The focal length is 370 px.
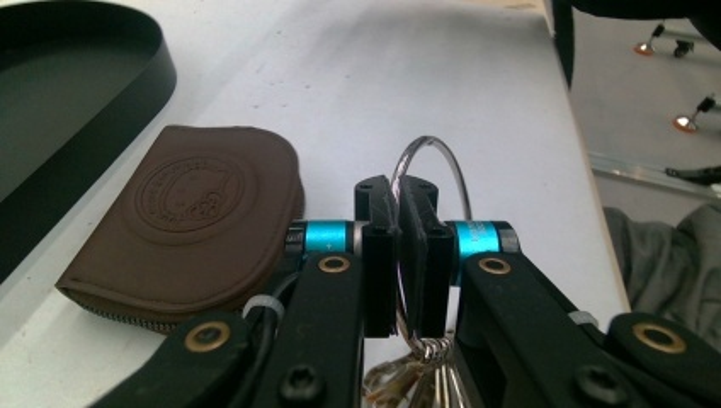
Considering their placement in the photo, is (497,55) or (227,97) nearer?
(227,97)

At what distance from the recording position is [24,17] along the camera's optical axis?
276 millimetres

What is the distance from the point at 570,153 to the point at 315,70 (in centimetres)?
19.4

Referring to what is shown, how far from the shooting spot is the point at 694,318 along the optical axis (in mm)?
257

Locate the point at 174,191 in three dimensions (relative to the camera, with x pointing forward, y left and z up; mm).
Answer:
(171, 87, 6)

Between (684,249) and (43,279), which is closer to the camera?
(43,279)

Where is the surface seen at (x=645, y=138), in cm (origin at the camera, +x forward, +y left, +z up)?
(128.0, -99.6, 22.9)

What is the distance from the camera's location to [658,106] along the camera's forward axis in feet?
4.614

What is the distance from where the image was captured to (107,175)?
0.692 ft

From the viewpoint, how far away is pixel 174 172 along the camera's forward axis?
0.179 meters

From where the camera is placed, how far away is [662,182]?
1.141 metres

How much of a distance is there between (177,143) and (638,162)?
1426mm

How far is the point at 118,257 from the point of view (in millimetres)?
148

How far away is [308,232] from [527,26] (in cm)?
36.6

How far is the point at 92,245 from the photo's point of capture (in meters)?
0.151

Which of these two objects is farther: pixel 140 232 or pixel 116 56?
pixel 116 56

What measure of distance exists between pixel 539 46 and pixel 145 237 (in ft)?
1.136
